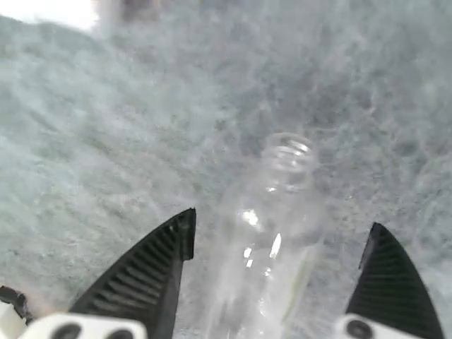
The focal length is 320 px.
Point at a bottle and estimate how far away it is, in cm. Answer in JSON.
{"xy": [272, 224], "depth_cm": 15.3}
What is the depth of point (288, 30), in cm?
11.3
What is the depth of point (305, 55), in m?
0.12
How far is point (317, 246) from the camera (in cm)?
15.5
